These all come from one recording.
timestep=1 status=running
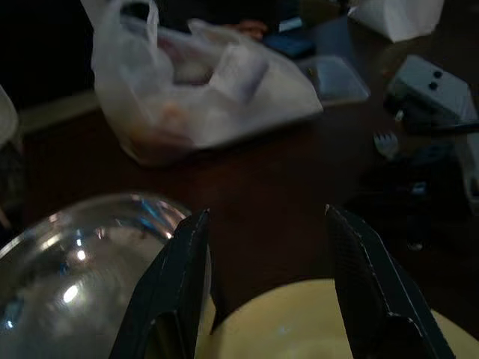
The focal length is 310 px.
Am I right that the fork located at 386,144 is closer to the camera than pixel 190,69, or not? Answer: Yes
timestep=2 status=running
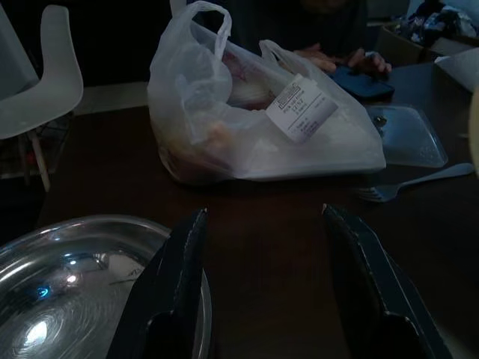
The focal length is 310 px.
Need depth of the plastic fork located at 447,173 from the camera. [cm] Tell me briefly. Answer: 36.2 centimetres, roughly.
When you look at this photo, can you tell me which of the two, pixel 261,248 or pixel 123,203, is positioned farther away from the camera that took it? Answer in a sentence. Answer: Pixel 123,203 is the farther one.
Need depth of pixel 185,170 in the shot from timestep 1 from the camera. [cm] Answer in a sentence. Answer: I'd estimate 38.6 centimetres.
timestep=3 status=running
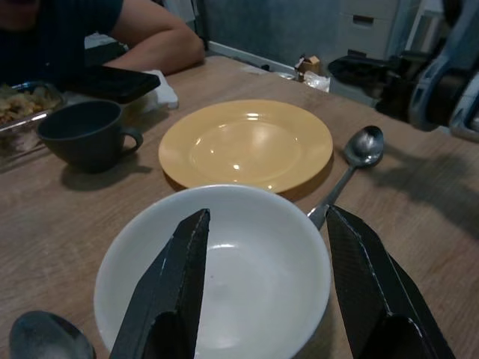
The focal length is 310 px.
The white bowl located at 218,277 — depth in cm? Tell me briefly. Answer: 23.3 centimetres from the camera.
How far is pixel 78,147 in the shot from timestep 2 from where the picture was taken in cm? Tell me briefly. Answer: 44.9 centimetres from the camera.
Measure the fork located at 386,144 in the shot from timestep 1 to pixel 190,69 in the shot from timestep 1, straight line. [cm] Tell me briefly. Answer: approx 29.0 centimetres
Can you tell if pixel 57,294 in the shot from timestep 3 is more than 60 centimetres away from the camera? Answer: No
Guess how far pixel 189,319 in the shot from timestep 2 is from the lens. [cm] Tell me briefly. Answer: Approximately 7.5 centimetres.
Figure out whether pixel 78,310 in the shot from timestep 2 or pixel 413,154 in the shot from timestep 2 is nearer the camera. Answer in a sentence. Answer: Pixel 78,310 in the shot from timestep 2 is closest.
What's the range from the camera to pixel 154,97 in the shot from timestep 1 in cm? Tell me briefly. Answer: Somewhere near 35.8 centimetres.
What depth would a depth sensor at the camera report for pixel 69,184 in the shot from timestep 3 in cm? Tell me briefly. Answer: Roughly 36.4 centimetres from the viewpoint.
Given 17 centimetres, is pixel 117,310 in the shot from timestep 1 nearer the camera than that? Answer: No
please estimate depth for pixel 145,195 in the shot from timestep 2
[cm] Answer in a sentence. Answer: Its depth is about 35.7 centimetres.
